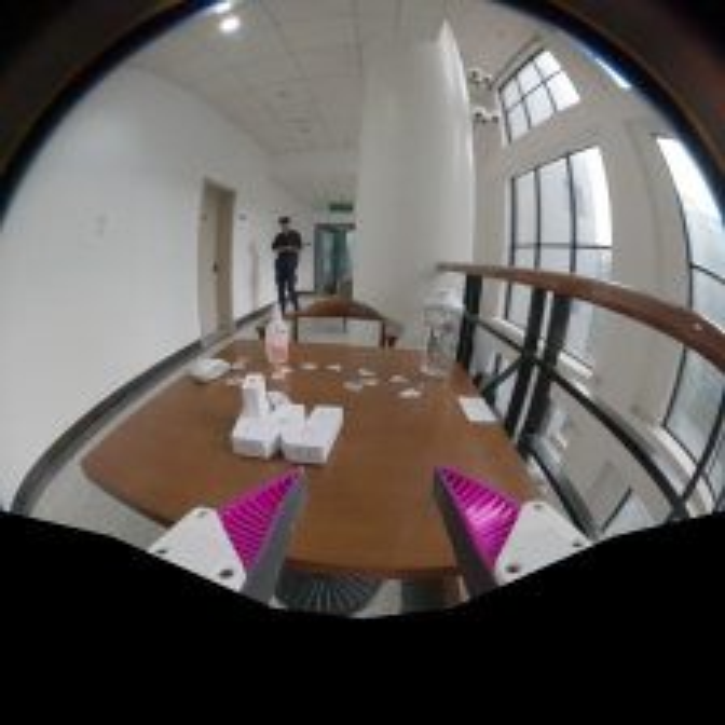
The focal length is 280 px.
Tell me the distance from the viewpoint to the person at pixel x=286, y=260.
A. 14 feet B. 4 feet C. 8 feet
A.
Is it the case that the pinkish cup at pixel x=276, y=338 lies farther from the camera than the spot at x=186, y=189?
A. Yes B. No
B.
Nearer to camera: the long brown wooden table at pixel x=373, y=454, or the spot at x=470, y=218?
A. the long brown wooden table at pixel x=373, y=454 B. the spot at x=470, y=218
A.
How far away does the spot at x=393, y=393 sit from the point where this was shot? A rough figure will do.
2 feet
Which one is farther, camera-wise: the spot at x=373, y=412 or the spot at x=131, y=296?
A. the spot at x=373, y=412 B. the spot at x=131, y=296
B.
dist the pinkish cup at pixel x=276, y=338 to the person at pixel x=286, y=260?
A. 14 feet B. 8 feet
A.
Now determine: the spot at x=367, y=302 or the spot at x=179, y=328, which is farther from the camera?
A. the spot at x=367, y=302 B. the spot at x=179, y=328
B.
